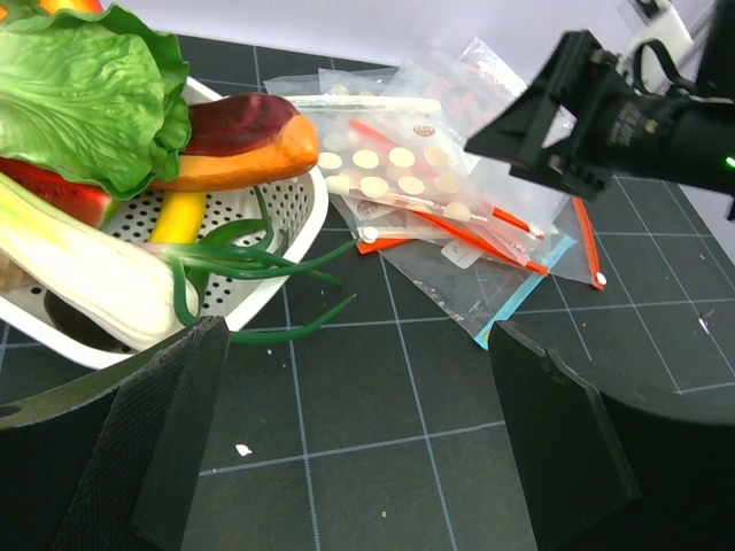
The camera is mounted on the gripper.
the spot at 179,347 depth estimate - 0.115 metres
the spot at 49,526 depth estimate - 0.068 metres
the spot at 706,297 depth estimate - 0.593 metres
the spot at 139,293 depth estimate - 0.261 metres
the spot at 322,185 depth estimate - 0.373 metres
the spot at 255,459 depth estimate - 0.330 metres
